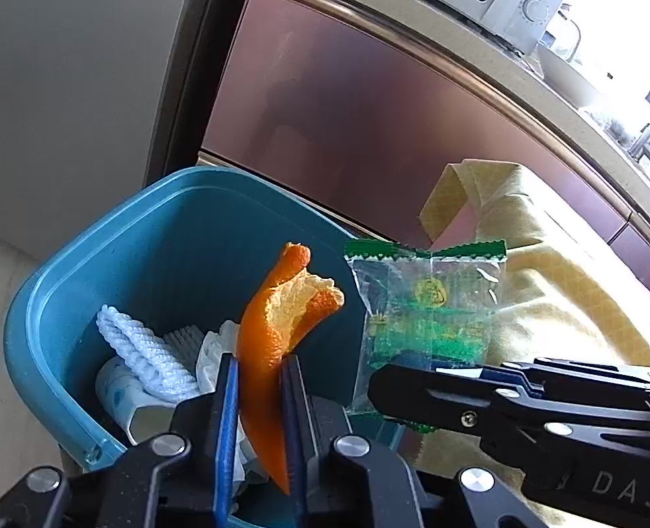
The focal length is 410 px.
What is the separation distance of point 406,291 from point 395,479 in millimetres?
78

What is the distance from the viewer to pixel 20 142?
1.795ft

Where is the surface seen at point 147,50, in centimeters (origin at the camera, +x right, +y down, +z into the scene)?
(-21.6, -27.6, 43.6)

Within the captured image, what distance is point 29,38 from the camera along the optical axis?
0.417 metres

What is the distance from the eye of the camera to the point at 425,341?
140mm

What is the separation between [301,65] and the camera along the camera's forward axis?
20.58 inches

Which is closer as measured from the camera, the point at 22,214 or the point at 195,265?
the point at 195,265

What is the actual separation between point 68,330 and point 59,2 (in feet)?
1.592

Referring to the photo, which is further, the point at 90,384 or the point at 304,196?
the point at 304,196

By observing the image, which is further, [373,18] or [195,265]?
[373,18]

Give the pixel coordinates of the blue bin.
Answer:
(40,341)

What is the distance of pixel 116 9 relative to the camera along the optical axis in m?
0.396

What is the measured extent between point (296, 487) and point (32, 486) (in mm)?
52

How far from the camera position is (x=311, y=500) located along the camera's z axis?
0.220 feet

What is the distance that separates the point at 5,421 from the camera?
1.858 feet

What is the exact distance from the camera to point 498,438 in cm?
9.5

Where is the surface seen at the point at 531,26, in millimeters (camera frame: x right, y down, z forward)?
(398, -423, 585)

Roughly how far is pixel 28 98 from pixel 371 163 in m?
0.562

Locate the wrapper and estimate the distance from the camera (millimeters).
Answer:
(428,320), 139 millimeters

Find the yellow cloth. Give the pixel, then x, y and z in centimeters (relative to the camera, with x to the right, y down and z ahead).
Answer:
[563, 301], at (16.5, 2.4, 24.5)
